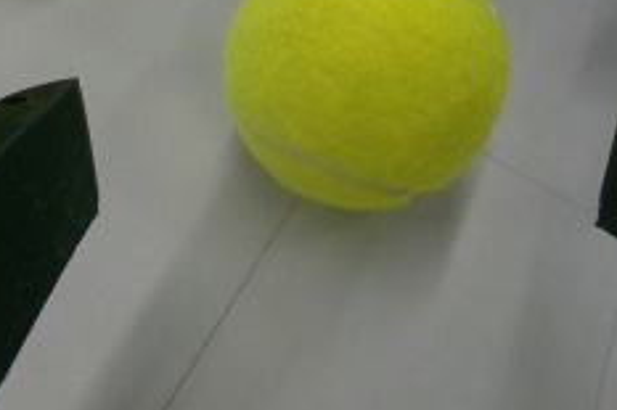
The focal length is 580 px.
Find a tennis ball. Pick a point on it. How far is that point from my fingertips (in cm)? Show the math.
Where the fingertips would meet: at (337, 131), depth: about 10.8 cm
Tennis ball: at (369, 38), depth: about 11.0 cm
Forward = object depth - fingertip depth = 11.0 - 10.8 = 0.2 cm
Right of the fingertips: about 0.6 cm
Down from the fingertips: about -1.8 cm
Distance = sqrt(forward^2 + right^2 + down^2) = sqrt(0.2^2 + 0.6^2 + (-1.8)^2) = 1.9 cm
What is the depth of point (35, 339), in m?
0.13
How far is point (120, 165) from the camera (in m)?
0.15
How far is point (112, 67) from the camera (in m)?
0.17
